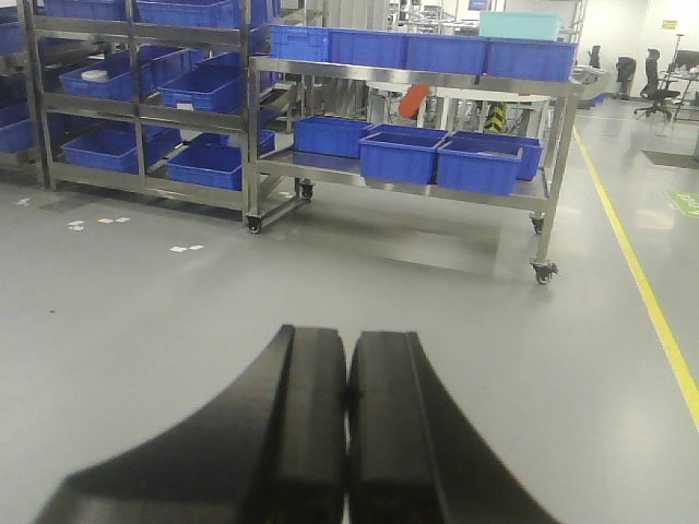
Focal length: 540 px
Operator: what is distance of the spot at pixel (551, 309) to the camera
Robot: ~223.5cm
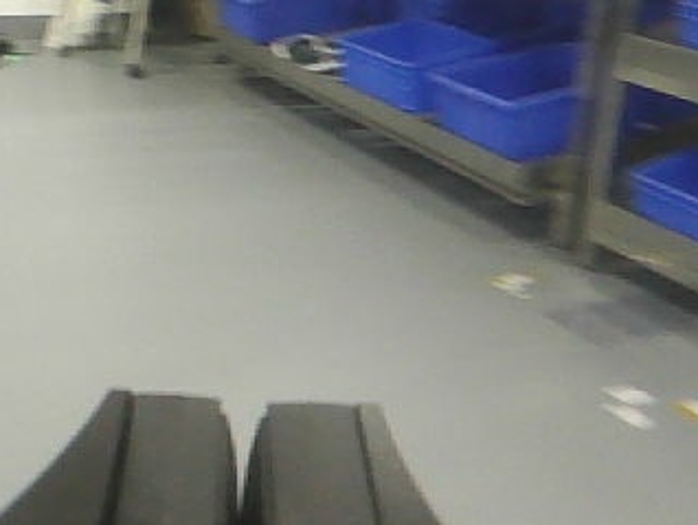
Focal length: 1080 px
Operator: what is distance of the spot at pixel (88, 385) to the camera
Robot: ~192.1cm
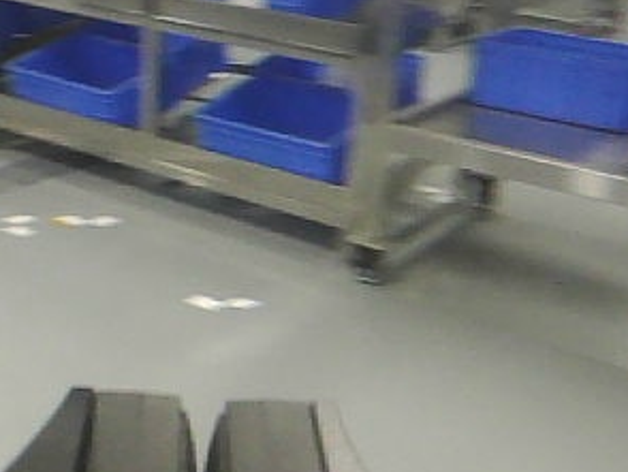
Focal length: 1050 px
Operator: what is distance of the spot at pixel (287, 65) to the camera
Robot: ~284.3cm
